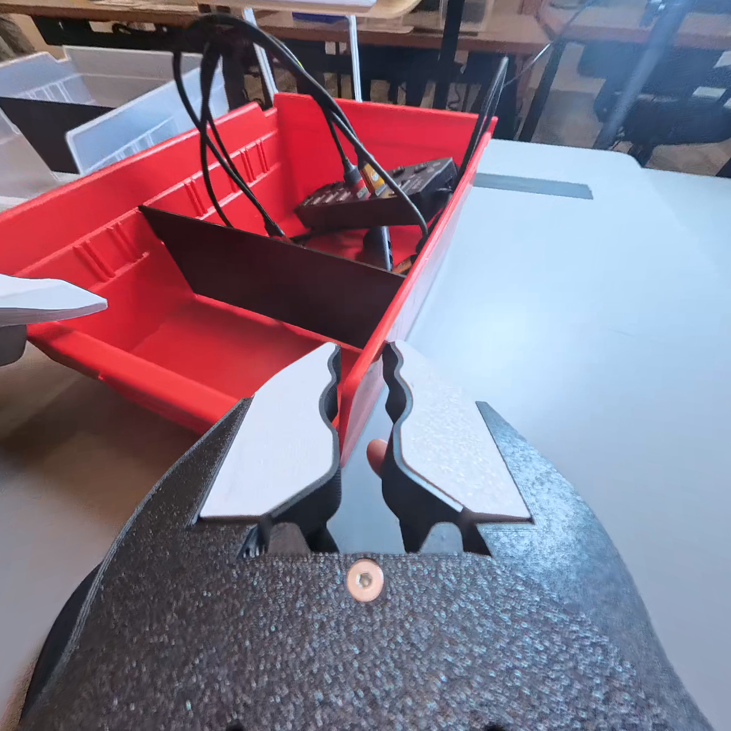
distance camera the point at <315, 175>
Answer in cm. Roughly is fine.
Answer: 33 centimetres
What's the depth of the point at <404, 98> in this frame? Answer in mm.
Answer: 2055 millimetres
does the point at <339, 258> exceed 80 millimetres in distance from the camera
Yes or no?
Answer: Yes
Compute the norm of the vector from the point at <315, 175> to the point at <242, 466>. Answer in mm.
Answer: 342 millimetres
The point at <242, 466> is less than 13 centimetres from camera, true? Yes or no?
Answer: Yes
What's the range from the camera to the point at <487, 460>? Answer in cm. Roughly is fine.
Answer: 7 centimetres
